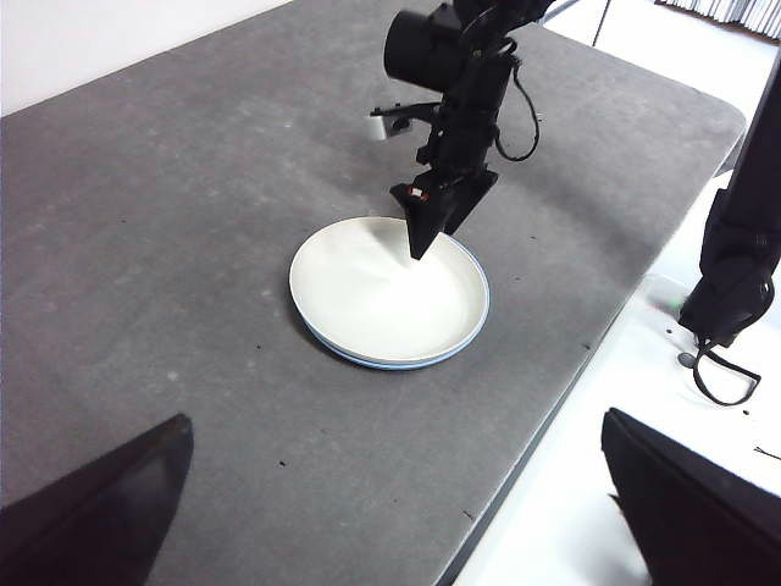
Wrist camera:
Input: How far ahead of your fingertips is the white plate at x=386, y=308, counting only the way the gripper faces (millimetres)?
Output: 425 millimetres more.
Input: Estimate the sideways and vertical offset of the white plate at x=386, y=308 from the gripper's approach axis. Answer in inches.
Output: It's 0.6 inches left and 5.7 inches down.
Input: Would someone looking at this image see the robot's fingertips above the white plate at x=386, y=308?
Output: No.
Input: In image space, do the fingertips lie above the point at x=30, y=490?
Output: Yes.
